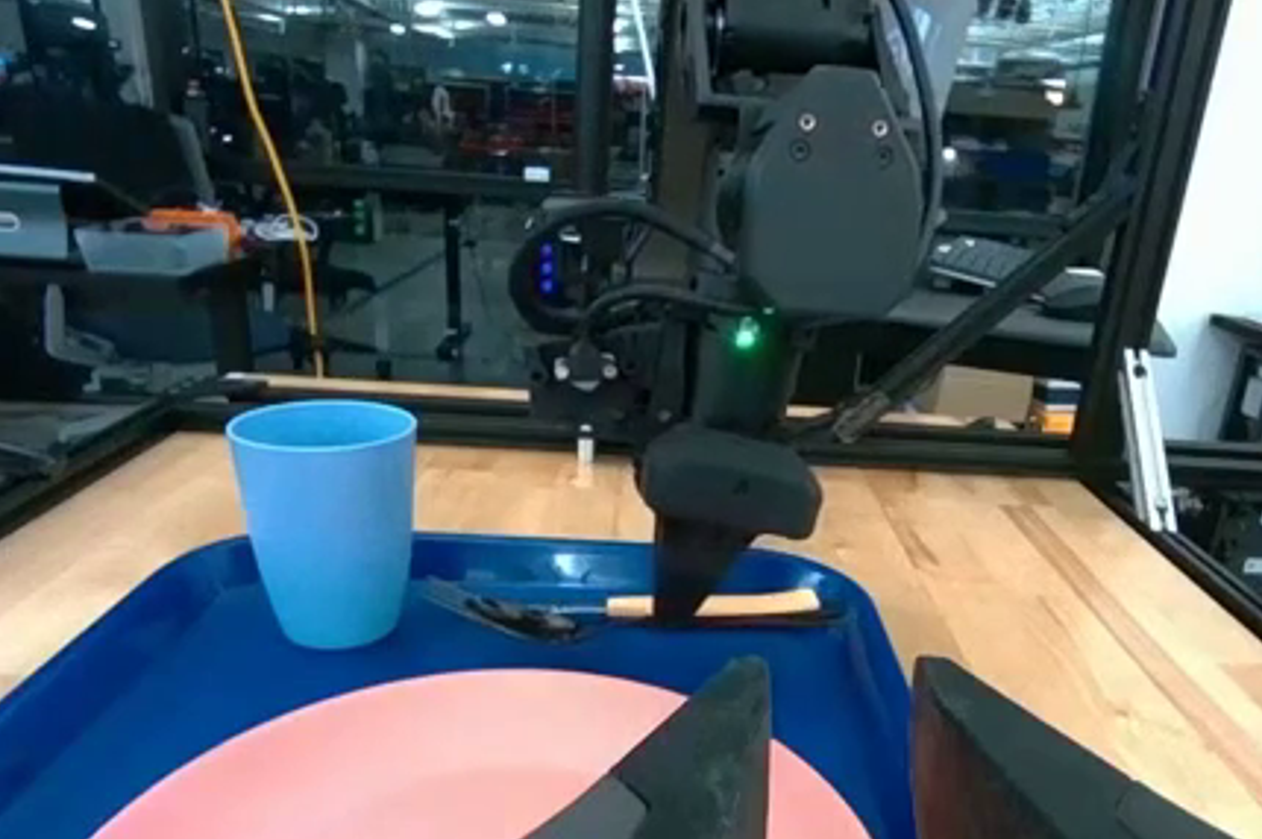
Q1. If the picture were mirrored horizontally, on which side of the cup would the thin handle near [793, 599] show up, left or right?
A1. Left

Q2. To put the thin handle on the opposite side of the cup in the camera's view, should it be moved left or right?
A2. Left

